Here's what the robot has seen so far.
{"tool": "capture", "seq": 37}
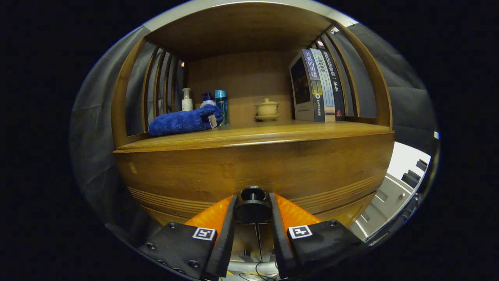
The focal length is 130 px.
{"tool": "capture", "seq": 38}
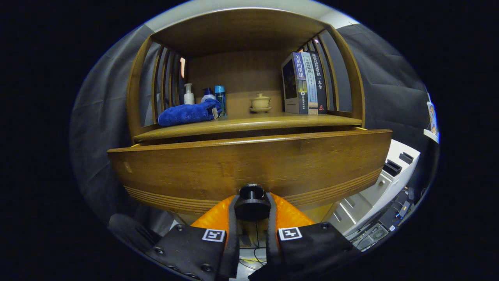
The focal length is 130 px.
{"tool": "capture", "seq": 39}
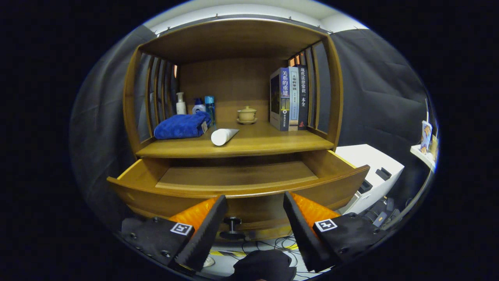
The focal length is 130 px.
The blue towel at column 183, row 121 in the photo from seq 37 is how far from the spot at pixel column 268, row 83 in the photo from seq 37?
37.9 cm
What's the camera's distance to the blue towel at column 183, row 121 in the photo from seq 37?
24.4 cm
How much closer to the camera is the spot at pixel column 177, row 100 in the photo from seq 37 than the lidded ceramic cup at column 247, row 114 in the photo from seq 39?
11.7 cm
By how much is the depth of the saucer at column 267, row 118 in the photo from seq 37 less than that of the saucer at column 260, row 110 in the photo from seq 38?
6.2 cm
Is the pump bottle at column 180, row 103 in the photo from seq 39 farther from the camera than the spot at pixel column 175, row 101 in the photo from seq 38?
yes
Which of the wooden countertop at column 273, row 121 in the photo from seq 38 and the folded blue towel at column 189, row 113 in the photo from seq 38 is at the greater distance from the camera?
the folded blue towel
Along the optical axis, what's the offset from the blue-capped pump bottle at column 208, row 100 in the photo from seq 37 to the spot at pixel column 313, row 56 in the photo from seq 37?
-17.7 cm
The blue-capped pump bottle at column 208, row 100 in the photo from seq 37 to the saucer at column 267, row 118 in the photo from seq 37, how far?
22.7 cm
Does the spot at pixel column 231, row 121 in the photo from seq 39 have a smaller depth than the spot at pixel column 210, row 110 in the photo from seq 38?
no
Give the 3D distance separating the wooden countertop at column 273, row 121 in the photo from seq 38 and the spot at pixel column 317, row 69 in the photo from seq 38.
31.9 cm
